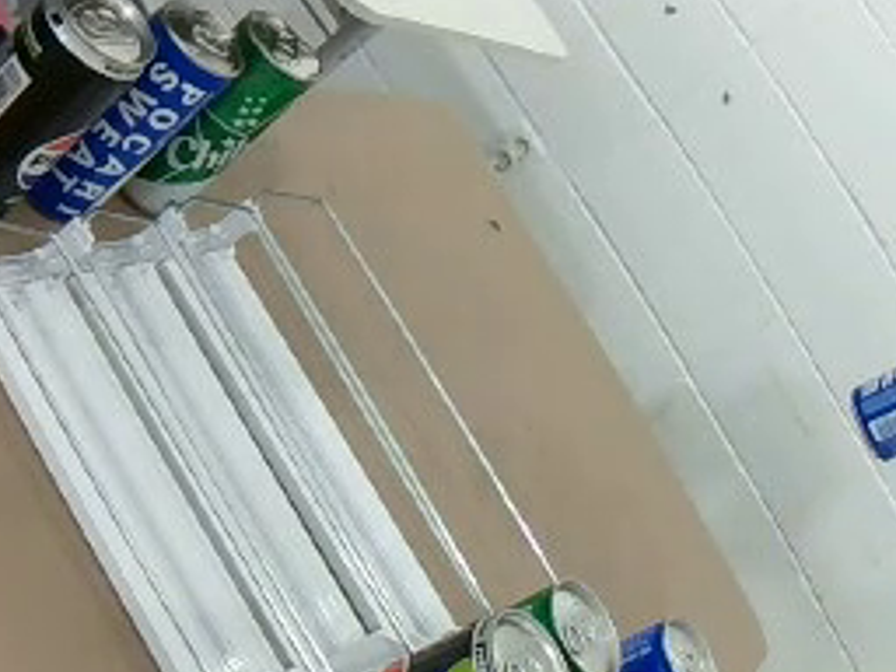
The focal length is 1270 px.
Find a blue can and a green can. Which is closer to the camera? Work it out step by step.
Blue can: at (194, 64), depth ≈ 58.7 cm
Green can: at (281, 64), depth ≈ 64.8 cm
Depths: 58.7 < 64.8
Closer to the camera: blue can
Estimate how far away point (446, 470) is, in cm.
82.0
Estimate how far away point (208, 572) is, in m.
0.603
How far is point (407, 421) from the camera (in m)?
0.815
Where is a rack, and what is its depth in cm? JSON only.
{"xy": [264, 572], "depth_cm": 63.1}
